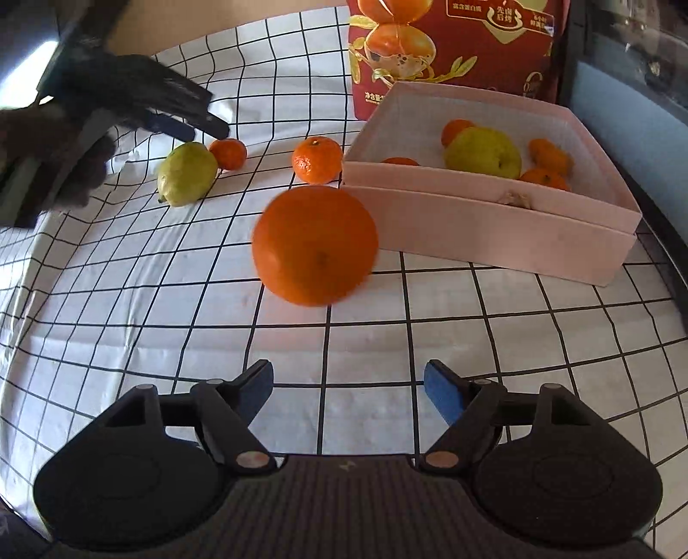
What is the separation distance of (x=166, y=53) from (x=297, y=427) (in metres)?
0.524

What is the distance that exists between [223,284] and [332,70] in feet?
1.106

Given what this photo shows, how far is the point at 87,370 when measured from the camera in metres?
0.181

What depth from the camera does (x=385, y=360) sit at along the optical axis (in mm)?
169

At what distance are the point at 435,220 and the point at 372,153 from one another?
74 millimetres

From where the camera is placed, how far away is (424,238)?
20.1 centimetres

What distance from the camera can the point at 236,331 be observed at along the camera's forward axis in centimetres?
19.2

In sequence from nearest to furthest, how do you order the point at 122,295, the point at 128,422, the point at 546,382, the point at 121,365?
the point at 128,422 < the point at 546,382 < the point at 121,365 < the point at 122,295

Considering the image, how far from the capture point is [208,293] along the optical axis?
0.704 feet

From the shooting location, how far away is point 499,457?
0.053m

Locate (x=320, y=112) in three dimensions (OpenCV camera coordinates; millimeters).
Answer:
(-34, -228, 368)

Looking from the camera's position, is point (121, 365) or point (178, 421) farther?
point (121, 365)

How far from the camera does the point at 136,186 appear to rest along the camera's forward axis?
35.8cm

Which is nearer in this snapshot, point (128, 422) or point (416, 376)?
point (128, 422)

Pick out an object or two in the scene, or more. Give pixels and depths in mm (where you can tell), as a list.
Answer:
- checked cloth (129, 301): 221 mm
- pink box (495, 224): 174 mm
- large orange (315, 245)

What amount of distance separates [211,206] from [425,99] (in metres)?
0.245

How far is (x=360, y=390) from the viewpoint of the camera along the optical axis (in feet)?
0.526

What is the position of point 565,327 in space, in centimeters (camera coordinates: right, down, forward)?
(13.4, 2.3, 16.4)
